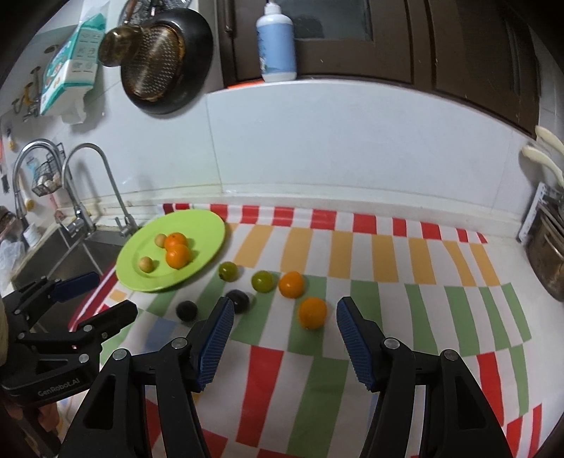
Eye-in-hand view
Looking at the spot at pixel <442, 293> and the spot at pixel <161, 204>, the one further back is the spot at pixel <161, 204>.
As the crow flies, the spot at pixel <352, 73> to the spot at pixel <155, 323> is 50 centimeters.
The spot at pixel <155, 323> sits 24 centimeters from the camera.
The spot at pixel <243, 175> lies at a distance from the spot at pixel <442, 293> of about 39 centimeters.
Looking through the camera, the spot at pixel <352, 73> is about 29 centimeters away.
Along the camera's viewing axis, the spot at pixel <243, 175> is 39 centimeters out.
